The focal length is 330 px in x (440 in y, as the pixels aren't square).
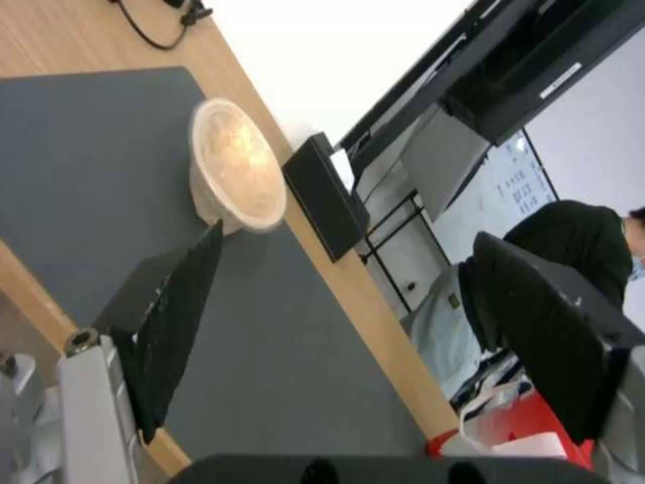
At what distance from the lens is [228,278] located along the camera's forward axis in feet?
1.370

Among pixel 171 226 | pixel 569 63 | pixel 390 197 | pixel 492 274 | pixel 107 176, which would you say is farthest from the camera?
pixel 390 197

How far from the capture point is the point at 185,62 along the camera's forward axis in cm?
57.5

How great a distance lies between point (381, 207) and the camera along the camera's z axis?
3.210m

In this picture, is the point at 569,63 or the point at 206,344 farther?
the point at 569,63

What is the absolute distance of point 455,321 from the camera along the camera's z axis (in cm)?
137.0

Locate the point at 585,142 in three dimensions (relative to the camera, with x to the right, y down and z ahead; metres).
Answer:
(2.077, -0.584, 2.556)

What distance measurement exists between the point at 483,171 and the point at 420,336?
169.4 cm

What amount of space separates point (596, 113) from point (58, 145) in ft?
10.840

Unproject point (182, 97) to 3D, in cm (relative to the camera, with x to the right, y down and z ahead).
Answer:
(-22.3, -17.0, 51.2)

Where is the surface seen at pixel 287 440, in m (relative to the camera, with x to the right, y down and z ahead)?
(-0.042, 0.177, 0.383)

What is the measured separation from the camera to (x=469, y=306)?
1.359 metres

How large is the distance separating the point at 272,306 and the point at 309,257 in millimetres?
185

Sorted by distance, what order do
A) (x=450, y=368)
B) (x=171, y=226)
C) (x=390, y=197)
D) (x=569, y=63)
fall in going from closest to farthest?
(x=171, y=226) < (x=569, y=63) < (x=450, y=368) < (x=390, y=197)

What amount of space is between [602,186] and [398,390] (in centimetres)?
286.4

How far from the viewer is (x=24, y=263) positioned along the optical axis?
9.46 inches

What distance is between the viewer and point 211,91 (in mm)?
609

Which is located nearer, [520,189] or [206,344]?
[206,344]

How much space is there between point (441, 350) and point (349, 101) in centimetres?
92.2

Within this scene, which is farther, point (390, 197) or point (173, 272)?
point (390, 197)

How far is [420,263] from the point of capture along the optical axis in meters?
3.231

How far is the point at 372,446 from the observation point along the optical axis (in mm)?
532

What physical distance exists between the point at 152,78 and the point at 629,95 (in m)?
3.296
